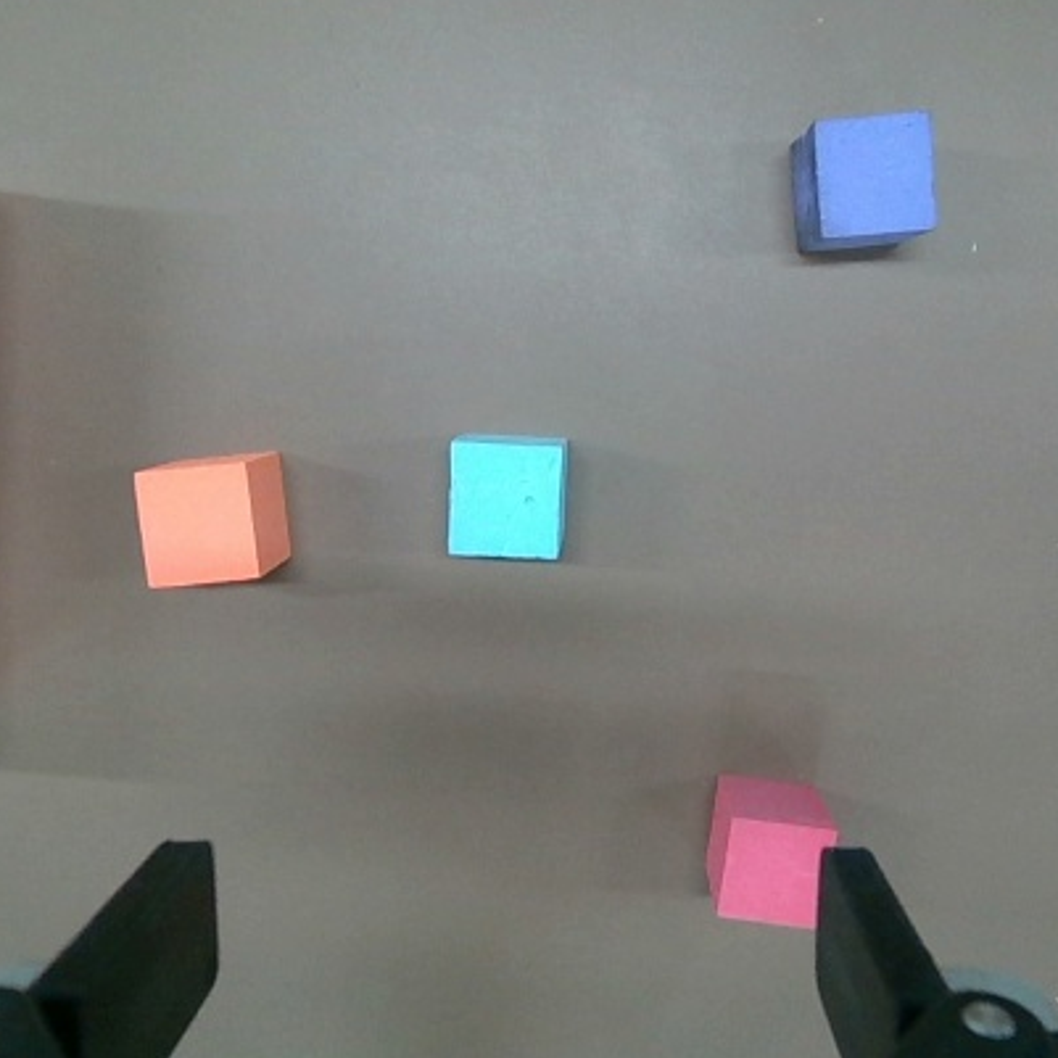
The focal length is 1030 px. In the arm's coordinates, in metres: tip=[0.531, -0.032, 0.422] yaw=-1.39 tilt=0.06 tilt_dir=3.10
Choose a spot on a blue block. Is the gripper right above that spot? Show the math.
Blue block: at (505, 478)
Going straight down, the gripper lands at: (578, 483)
Offset right in the picture ≈ -0.036 m
Offset up in the picture ≈ 0.012 m
Picture right, in the arm's axes = (cos(yaw), sin(yaw)) = (cos(-1.39), sin(-1.39)) = (0.180, -0.984)
Picture up, in the arm's axes = (-sin(yaw), cos(yaw)) = (0.984, 0.180)
Move = offset right × picture right + offset up × picture up = -0.036 × (0.180, -0.984) + 0.012 × (0.984, 0.180) = (0.005, 0.038) m
Goal = tip + move = (0.531, -0.032) + (0.005, 0.038) = (0.536, 0.006) m
Distance to move = √(0.005² + 0.038²) = 0.038 m
Lined up (within 0.02 m)? 0.038 ≥ 0.02, so no
